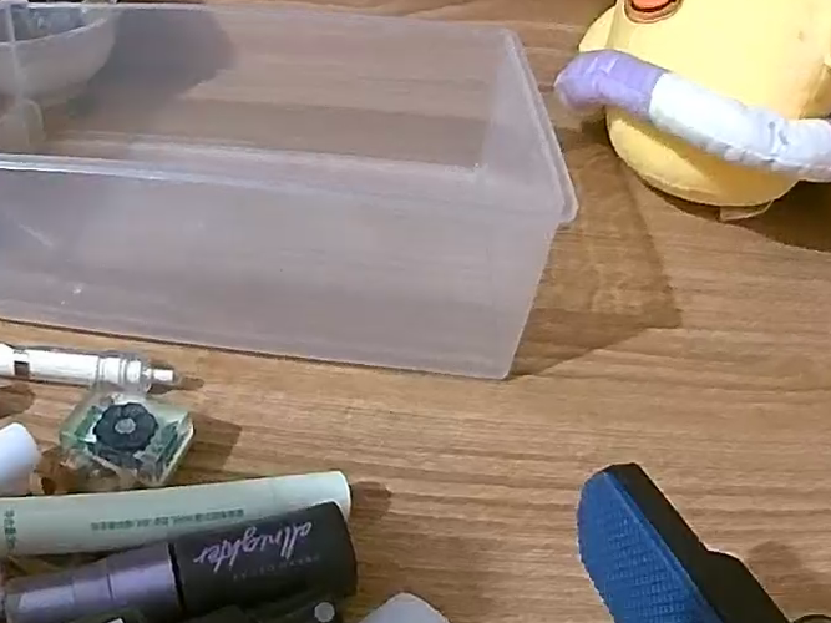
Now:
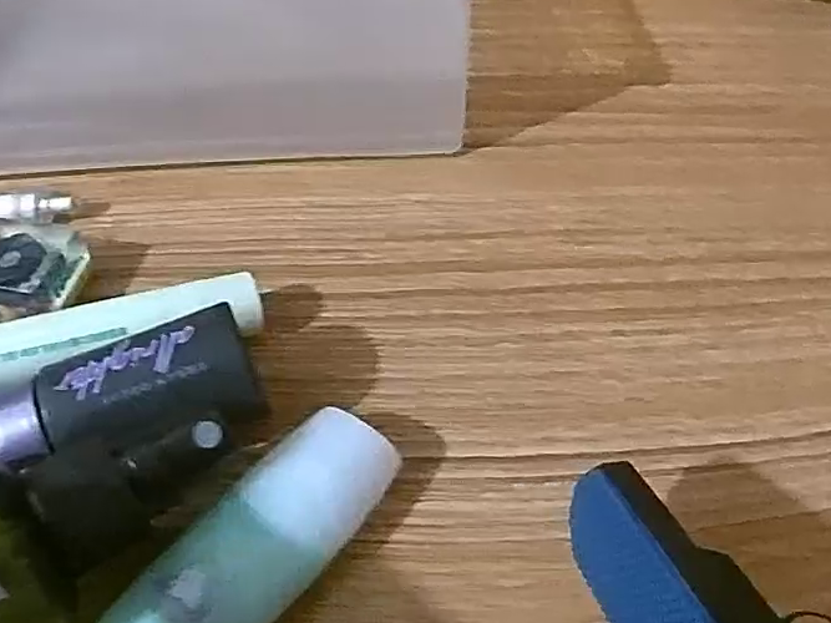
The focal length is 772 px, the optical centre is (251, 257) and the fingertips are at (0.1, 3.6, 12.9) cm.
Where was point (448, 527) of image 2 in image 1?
out of view
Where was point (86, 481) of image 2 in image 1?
out of view
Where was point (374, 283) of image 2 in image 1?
[431, 488]
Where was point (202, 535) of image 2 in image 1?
out of view
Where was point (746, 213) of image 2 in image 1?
[729, 453]
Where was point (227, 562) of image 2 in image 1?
out of view
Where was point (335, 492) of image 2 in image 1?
out of view
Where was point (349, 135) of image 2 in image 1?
[411, 352]
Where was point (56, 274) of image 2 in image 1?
[168, 447]
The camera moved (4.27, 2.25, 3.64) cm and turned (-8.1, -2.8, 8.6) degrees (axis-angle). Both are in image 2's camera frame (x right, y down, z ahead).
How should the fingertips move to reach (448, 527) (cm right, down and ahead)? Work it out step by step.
Match in image 1: out of view, so can't triangulate
Depth by eye: about 14.1 cm
Right of the camera: about 3.8 cm
Down from the camera: about 5.3 cm
From the fingertips = (right, down, depth) - fingertips = (3.8, 5.3, 14.1) - (0.1, 3.6, 12.9) = (3.7, 1.7, 1.2) cm
Between the fingers? no
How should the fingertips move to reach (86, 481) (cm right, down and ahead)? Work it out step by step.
Match in image 1: out of view, so can't triangulate
Depth by eye: about 12.8 cm
Right of the camera: about -2.9 cm
Down from the camera: about 3.9 cm
From the fingertips = (right, down, depth) - fingertips = (-2.9, 3.9, 12.8) - (0.1, 3.6, 12.9) = (-3.0, 0.3, -0.1) cm
Between the fingers? maybe
